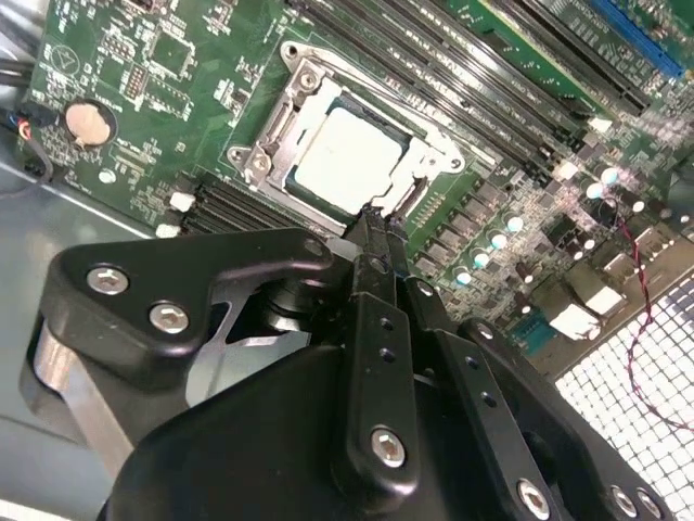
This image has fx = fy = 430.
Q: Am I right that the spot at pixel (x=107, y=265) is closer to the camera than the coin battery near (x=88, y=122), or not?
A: yes
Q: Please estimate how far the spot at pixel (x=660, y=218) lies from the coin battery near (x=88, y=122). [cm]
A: The estimated distance from the coin battery near (x=88, y=122) to the spot at pixel (x=660, y=218) is 29 centimetres.
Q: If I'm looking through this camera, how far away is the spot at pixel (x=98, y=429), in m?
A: From the viewpoint of this photo, the spot at pixel (x=98, y=429) is 0.07 metres away.
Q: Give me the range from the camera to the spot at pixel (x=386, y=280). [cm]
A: The distance from the camera to the spot at pixel (x=386, y=280) is 12 centimetres.
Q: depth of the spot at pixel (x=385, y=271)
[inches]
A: The spot at pixel (x=385, y=271) is at a depth of 5 inches.
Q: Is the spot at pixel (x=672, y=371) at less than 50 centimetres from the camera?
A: yes
